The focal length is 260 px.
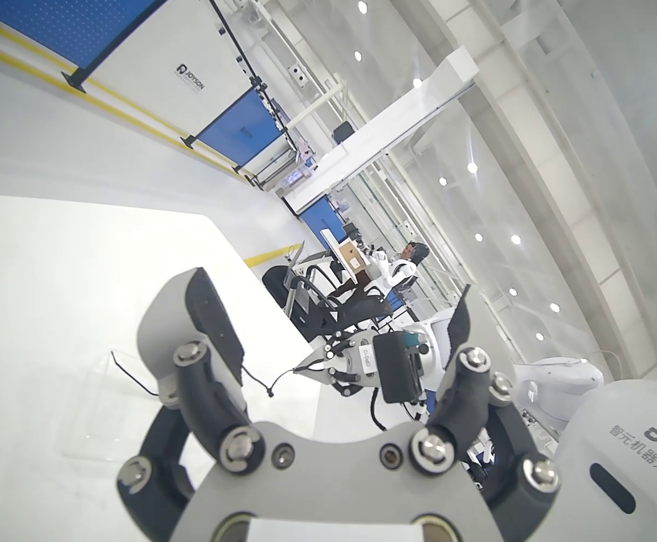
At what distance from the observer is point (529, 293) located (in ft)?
17.220

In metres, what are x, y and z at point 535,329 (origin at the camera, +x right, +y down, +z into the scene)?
(4.869, 1.388, 5.692)

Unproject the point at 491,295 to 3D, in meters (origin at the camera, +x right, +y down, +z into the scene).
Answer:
(3.891, 0.595, 5.938)

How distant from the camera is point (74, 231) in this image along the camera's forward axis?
35.4 centimetres

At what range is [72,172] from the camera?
1.269 m

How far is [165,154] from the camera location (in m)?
2.358

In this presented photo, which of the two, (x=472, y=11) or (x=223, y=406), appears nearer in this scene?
(x=223, y=406)

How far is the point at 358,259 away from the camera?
2761 millimetres

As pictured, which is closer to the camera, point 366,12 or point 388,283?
point 388,283

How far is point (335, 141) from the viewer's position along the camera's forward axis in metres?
5.443

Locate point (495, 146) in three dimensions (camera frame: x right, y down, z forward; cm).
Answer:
(323.0, -241.4, 478.9)

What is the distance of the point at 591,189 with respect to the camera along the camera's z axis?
3.834 meters

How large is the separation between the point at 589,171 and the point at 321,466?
5.787 metres

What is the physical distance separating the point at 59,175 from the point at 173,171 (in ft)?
3.917

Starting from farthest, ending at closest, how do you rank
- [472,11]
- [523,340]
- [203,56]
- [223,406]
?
[523,340] → [472,11] → [203,56] → [223,406]

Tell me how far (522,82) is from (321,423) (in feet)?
18.459

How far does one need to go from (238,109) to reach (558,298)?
6.725 meters

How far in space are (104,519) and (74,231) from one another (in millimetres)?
350

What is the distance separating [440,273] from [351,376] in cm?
643.8

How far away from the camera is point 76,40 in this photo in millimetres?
1463

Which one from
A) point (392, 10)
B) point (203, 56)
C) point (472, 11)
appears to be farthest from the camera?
point (392, 10)

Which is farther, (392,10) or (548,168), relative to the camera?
(392,10)

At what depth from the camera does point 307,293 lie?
65.66 inches
